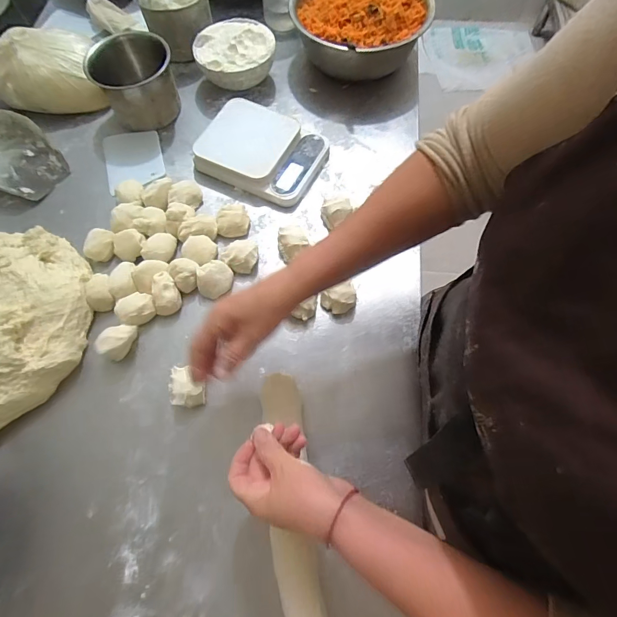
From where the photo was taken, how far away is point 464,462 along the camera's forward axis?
305 millimetres

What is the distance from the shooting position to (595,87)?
0.209 meters

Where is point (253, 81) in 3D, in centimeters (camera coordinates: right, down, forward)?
(-9.6, -40.1, 67.3)

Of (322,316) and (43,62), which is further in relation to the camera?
(43,62)

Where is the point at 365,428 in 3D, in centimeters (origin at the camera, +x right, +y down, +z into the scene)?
(7.3, 15.3, 48.8)

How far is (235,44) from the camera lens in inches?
26.09

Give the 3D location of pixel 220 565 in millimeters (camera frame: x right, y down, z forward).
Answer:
(-98, 287, 425)

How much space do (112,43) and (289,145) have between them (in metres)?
0.342

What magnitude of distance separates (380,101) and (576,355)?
0.647 m

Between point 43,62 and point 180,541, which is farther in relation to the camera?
point 43,62

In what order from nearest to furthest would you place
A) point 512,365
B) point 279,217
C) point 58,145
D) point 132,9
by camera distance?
point 512,365 < point 279,217 < point 58,145 < point 132,9

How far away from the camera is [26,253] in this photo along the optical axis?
0.527m

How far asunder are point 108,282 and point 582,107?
21.47 inches

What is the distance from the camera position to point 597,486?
168mm

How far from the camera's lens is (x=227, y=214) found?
57.3cm

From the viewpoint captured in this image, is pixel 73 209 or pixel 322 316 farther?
pixel 73 209

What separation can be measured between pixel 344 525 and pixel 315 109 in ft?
2.156

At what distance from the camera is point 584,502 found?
0.174 meters

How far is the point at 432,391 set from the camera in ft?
1.245

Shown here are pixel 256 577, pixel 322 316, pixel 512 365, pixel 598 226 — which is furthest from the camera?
pixel 322 316

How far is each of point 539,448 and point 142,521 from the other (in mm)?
437

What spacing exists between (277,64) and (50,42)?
397mm

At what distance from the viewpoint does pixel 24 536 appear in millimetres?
456
